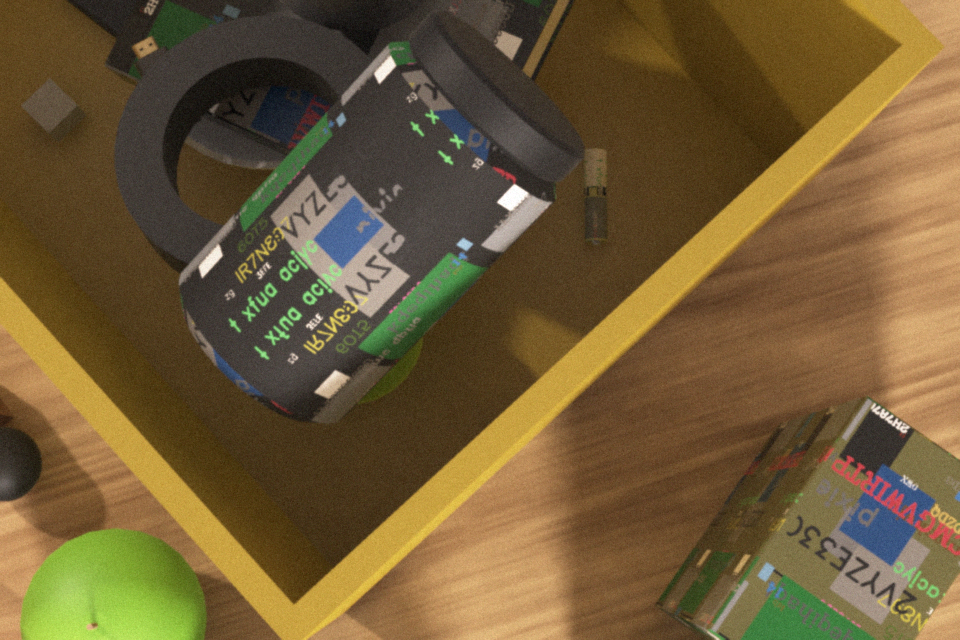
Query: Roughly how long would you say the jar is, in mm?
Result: 151 millimeters
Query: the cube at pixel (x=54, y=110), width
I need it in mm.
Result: 24 millimeters
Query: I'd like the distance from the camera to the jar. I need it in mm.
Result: 551 millimeters
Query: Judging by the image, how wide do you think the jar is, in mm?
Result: 77 millimeters
